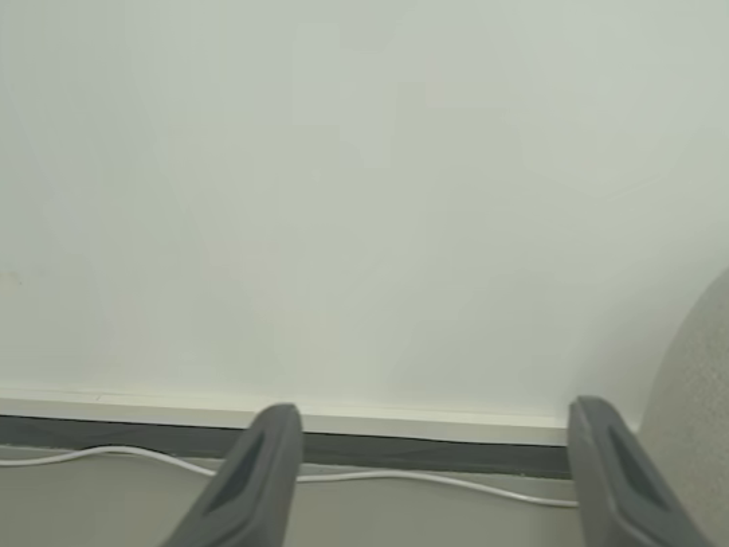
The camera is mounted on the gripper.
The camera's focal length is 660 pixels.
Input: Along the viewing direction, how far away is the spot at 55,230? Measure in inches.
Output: Around 24.3 in
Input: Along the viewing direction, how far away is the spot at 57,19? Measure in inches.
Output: Around 20.5 in
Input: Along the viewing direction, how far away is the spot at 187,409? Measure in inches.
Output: Around 27.0 in
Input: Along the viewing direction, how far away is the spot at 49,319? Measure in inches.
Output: Around 26.5 in
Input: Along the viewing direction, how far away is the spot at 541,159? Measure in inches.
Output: Around 19.6 in
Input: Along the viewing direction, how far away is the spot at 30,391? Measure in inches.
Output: Around 28.7 in
